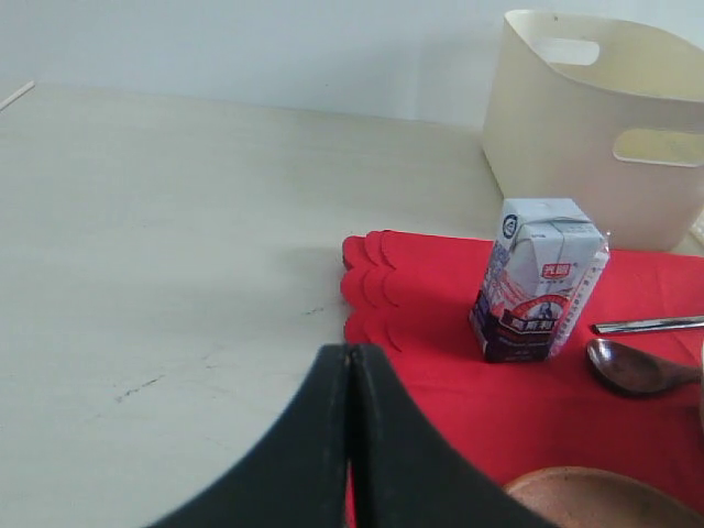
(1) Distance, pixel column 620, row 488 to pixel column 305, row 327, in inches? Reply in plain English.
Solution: roughly 8 inches
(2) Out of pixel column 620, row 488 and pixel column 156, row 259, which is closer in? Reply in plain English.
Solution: pixel column 620, row 488
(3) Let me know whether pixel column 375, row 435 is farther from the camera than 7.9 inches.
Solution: no
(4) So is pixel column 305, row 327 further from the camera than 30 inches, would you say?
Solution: no
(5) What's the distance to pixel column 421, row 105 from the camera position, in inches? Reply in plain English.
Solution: Roughly 26 inches from the viewpoint.
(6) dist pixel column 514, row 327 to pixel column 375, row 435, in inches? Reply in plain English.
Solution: Just about 11 inches.
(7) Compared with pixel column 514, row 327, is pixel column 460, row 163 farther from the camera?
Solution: yes
